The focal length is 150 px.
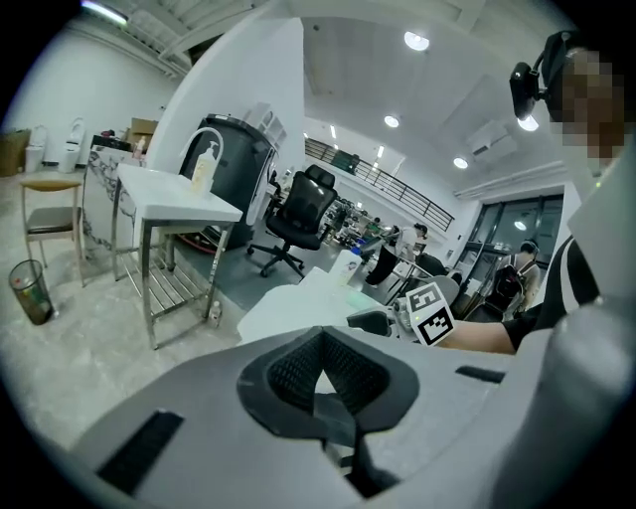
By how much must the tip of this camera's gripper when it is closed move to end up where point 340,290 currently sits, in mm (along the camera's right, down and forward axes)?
(65, 85, 416)

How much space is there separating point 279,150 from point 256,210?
233.6cm

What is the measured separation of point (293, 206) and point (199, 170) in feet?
3.31

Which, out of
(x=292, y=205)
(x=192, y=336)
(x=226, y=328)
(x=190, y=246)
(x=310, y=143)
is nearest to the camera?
(x=192, y=336)

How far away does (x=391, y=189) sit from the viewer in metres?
5.66

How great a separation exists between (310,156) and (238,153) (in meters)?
6.13

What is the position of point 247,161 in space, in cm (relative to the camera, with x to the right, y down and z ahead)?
(-54.5, -68.7, 97.8)

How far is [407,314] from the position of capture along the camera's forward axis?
23.1 cm

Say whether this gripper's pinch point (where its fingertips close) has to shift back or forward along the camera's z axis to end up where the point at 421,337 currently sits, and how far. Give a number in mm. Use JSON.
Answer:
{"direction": "forward", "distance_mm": 76}

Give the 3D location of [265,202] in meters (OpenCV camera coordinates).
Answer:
(-1.123, -1.036, 2.944)

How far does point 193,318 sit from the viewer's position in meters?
0.81

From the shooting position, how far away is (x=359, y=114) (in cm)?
450.3

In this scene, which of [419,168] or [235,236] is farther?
[419,168]

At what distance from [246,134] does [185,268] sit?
1.07 m

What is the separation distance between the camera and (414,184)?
17.485 ft

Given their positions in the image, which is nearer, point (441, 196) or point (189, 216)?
point (189, 216)

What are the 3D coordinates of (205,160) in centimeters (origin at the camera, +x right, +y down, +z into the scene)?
(-63.1, -50.5, 63.4)

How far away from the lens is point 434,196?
5.16 m

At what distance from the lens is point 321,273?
589 mm

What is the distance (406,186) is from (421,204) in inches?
37.75

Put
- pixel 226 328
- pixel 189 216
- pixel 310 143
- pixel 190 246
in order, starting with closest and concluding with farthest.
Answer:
pixel 189 216 < pixel 226 328 < pixel 190 246 < pixel 310 143

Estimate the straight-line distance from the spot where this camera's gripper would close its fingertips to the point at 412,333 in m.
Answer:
0.19

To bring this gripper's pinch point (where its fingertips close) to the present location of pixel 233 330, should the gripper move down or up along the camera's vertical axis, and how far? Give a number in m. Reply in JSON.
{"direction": "down", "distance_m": 0.477}

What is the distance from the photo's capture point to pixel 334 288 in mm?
519

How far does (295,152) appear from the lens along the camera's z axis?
12.079 feet

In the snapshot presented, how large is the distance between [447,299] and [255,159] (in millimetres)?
2028

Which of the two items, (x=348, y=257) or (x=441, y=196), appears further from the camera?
(x=441, y=196)
